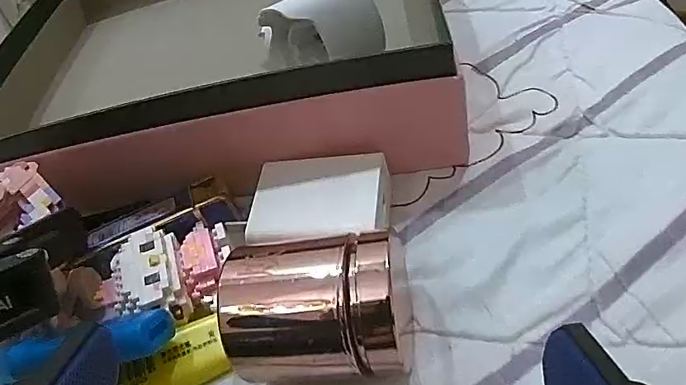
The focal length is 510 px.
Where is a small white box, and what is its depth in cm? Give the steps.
Pixel: (306, 197)
Edge pixels: (251, 204), (389, 192)
Size in pixels = √((389 - 251)² + (204 - 192)²) = 139 px
True size ≈ 5.3 cm
Distance = focal length × true size / size in pixels = 510 × 5.3 / 139 = 19.4 cm
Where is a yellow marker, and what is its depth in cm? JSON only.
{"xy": [192, 358], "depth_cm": 16.8}
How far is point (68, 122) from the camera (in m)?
0.198
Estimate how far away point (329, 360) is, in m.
0.138
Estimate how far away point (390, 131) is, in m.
0.195
